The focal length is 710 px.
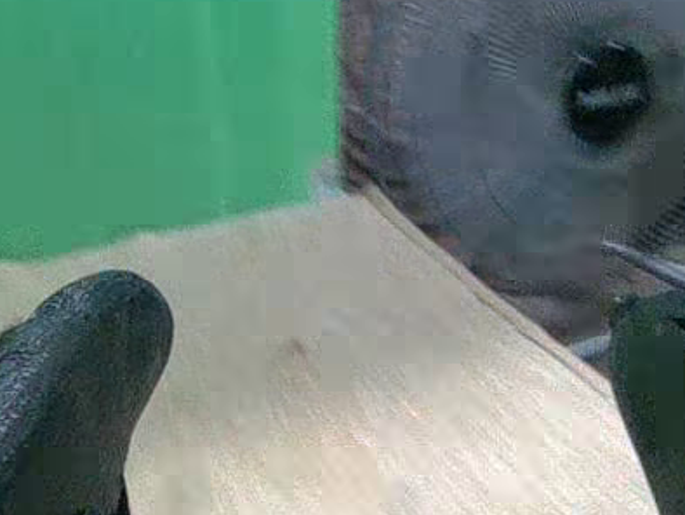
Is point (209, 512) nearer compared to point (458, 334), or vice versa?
point (209, 512)

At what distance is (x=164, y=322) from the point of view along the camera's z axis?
0.103 meters

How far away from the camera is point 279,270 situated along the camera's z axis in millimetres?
421

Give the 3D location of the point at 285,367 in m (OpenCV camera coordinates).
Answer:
(-0.027, 0.052, 0.337)

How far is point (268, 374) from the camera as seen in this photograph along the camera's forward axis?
0.332 metres

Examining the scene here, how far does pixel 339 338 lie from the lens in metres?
0.355

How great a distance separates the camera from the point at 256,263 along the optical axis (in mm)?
429

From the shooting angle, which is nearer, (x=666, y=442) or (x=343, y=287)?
(x=666, y=442)

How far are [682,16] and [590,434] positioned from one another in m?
0.529

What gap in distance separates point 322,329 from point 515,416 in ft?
0.360

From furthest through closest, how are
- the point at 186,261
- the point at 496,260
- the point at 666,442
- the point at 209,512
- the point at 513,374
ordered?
the point at 496,260
the point at 186,261
the point at 513,374
the point at 209,512
the point at 666,442

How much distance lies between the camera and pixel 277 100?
46.8 cm

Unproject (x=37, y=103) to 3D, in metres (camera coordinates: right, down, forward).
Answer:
(-0.179, -0.091, 0.413)

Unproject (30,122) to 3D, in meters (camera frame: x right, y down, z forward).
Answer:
(-0.185, -0.080, 0.415)

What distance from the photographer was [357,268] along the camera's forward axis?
1.367 ft

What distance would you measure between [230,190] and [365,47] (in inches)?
10.82

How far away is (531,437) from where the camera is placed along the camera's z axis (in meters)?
0.285

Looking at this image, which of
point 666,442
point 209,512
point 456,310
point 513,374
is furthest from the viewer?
point 456,310

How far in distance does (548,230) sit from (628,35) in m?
0.203

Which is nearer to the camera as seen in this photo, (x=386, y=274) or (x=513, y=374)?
(x=513, y=374)

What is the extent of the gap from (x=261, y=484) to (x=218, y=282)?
6.47 inches

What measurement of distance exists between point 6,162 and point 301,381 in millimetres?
234

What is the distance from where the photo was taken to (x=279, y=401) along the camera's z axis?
12.40 inches
